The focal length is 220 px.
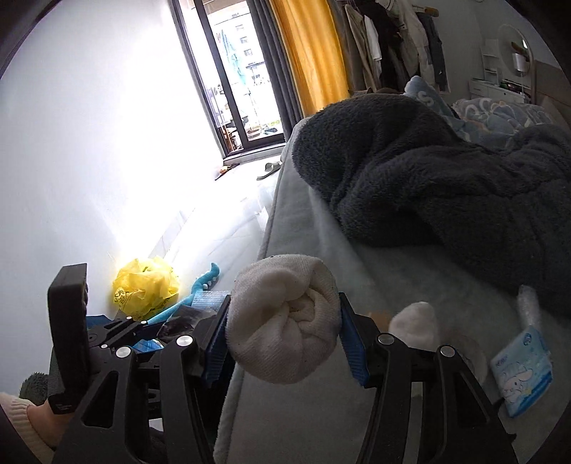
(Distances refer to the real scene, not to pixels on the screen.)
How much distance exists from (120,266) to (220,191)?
3.382 feet

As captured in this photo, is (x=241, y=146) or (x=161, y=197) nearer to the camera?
(x=161, y=197)

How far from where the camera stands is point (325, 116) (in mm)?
268

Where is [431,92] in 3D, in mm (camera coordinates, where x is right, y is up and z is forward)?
(396, 402, 392)

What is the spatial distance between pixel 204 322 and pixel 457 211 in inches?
8.94

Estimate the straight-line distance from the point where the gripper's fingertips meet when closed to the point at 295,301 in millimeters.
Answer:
31

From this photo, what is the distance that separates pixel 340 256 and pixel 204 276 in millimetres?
794

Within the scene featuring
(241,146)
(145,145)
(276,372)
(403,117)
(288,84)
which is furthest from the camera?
(241,146)

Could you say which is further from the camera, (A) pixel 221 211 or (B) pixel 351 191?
(A) pixel 221 211

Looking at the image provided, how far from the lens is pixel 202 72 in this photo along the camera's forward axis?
1.609 metres

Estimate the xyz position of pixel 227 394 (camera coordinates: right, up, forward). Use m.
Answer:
(-0.057, -0.151, 0.171)

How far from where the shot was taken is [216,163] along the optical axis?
2.027 m

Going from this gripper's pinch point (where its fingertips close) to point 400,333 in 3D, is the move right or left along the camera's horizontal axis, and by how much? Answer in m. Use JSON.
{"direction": "right", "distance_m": 0.078}

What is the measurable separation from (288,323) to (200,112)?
7.399 ft

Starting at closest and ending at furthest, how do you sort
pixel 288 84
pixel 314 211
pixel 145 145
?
pixel 314 211 < pixel 145 145 < pixel 288 84

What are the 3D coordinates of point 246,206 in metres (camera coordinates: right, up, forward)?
(-0.252, 0.219, 1.379)

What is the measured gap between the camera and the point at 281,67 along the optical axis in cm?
132.4

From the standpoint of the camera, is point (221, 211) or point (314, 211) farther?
point (221, 211)

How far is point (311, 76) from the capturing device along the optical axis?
1.362m

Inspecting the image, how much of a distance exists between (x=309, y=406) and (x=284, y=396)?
0.024 m

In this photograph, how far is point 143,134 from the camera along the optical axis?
1.064 m

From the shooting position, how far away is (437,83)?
1108 millimetres

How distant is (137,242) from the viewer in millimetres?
1009

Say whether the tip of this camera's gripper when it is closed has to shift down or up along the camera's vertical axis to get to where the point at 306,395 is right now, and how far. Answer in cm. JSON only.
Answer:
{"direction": "down", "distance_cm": 9.2}

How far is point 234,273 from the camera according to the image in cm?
94.6

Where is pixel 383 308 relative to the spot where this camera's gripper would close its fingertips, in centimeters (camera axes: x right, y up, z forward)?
(9.4, -2.9, 6.0)

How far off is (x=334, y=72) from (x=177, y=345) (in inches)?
75.97
